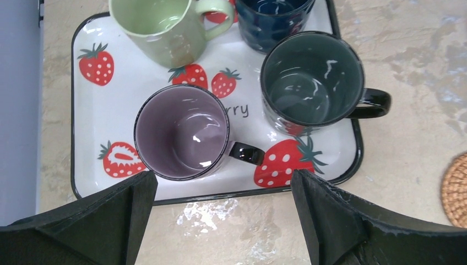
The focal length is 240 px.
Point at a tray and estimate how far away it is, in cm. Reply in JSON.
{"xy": [109, 97], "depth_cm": 32.0}
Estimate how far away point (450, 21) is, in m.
0.295
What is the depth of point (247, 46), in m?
0.313
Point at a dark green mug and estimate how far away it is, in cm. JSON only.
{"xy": [315, 91], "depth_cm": 28.8}
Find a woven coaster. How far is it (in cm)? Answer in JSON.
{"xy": [454, 181], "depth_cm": 26.3}
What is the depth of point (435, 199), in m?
0.266
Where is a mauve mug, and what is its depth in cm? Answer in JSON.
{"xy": [184, 143], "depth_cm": 29.3}
